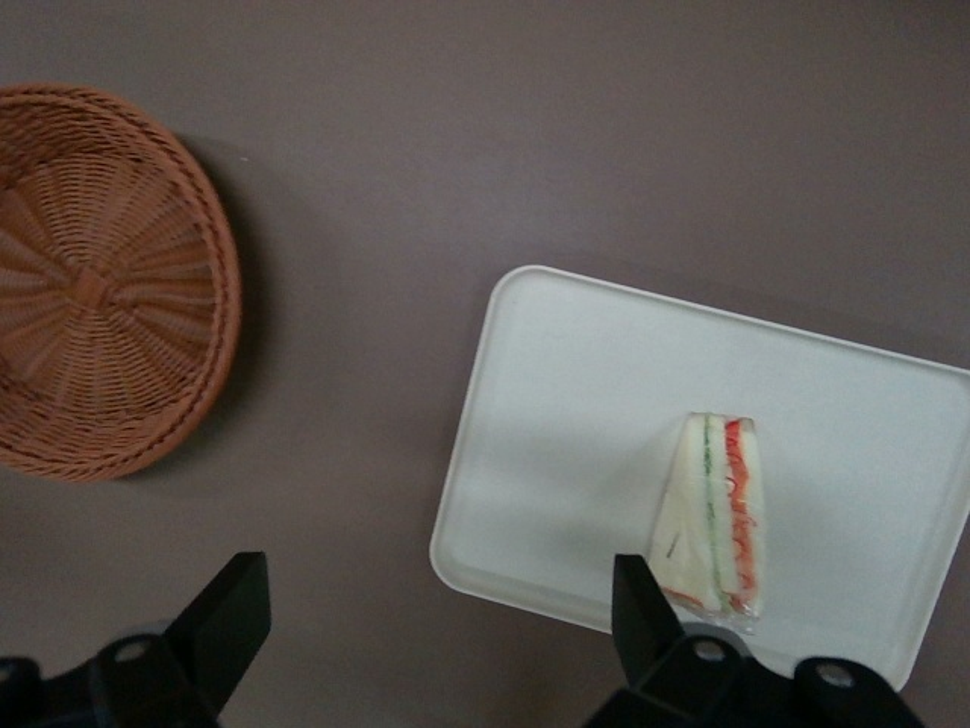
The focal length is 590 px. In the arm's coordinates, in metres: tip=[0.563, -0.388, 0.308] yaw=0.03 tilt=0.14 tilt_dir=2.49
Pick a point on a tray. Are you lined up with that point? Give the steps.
Tray: at (576, 411)
Going straight down, the gripper lands at: (514, 408)
Offset right in the image ≈ 0.048 m
Offset up in the image ≈ -0.002 m
Image right, in the arm's axes = (cos(yaw), sin(yaw)) = (cos(0.03), sin(0.03)) = (1.000, 0.030)
Image up, in the arm's axes = (-sin(yaw), cos(yaw)) = (-0.030, 1.000)
Move = offset right × image right + offset up × image up = 0.048 × (1.000, 0.030) + (-0.002) × (-0.030, 1.000) = (0.048, -0.001) m
Target = tip + move = (0.563, -0.388) + (0.048, -0.001) = (0.611, -0.389) m
Length of the move = √(0.048² + (-0.001)²) = 0.048 m
Lined up (within 0.02 m)? 0.048 ≥ 0.02, so no
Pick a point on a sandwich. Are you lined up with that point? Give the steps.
Sandwich: at (717, 517)
Going straight down, the gripper lands at: (514, 408)
Offset right in the image ≈ 0.155 m
Offset up in the image ≈ -0.082 m
Image right, in the arm's axes = (cos(yaw), sin(yaw)) = (cos(0.03), sin(0.03)) = (1.000, 0.030)
Image up, in the arm's axes = (-sin(yaw), cos(yaw)) = (-0.030, 1.000)
Move = offset right × image right + offset up × image up = 0.155 × (1.000, 0.030) + (-0.082) × (-0.030, 1.000) = (0.157, -0.077) m
Target = tip + move = (0.563, -0.388) + (0.157, -0.077) = (0.720, -0.465) m
Length of the move = √(0.157² + (-0.077)²) = 0.175 m
Lined up (within 0.02 m)? 0.175 ≥ 0.02, so no
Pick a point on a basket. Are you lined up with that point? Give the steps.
Basket: at (108, 281)
Going straight down, the gripper lands at: (514, 408)
Offset right in the image ≈ -0.329 m
Offset up in the image ≈ 0.105 m
Image right, in the arm's axes = (cos(yaw), sin(yaw)) = (cos(0.03), sin(0.03)) = (1.000, 0.030)
Image up, in the arm's axes = (-sin(yaw), cos(yaw)) = (-0.030, 1.000)
Move = offset right × image right + offset up × image up = -0.329 × (1.000, 0.030) + 0.105 × (-0.030, 1.000) = (-0.332, 0.095) m
Target = tip + move = (0.563, -0.388) + (-0.332, 0.095) = (0.231, -0.293) m
Length of the move = √((-0.332)² + 0.095²) = 0.345 m
Lined up (within 0.02 m)? 0.345 ≥ 0.02, so no
